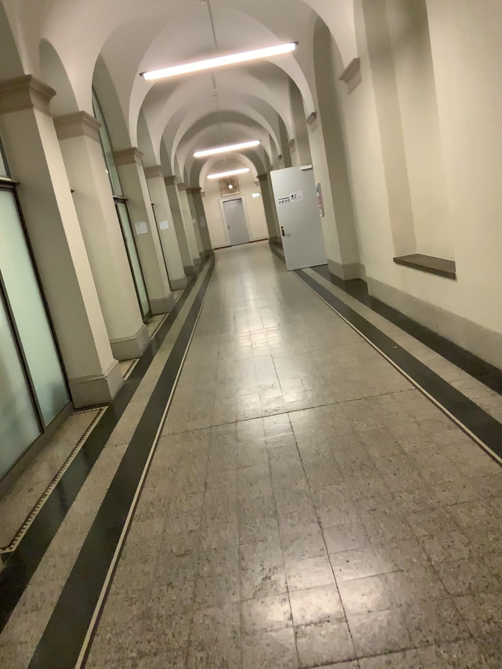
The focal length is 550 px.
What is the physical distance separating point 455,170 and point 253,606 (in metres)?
3.53

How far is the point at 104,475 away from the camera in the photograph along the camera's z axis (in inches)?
147

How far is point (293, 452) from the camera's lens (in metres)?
3.54

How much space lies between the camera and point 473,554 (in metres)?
2.27

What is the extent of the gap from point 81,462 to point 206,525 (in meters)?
1.54

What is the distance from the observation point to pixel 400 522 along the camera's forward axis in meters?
2.57

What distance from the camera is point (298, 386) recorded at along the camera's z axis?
474 centimetres

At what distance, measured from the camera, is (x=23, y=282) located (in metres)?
4.75

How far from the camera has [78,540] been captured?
9.74ft

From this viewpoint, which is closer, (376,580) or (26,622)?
(376,580)

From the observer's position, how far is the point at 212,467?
354 centimetres

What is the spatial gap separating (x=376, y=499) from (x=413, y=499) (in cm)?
18

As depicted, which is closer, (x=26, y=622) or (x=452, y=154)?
(x=26, y=622)

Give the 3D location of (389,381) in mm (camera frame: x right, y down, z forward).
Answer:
(1129, 439, 4477)

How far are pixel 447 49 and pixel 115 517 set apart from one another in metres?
3.90

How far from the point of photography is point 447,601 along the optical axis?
205 cm

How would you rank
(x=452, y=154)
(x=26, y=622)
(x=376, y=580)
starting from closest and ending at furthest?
(x=376, y=580) < (x=26, y=622) < (x=452, y=154)

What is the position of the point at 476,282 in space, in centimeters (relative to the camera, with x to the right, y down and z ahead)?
(186, -37, 457)

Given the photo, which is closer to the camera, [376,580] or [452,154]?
[376,580]

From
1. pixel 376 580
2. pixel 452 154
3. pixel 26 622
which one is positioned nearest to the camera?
pixel 376 580

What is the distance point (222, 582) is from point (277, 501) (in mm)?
656

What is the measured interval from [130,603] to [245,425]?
6.06ft

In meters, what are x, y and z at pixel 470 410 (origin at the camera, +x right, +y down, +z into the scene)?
(1.45, 0.55, 3.64)
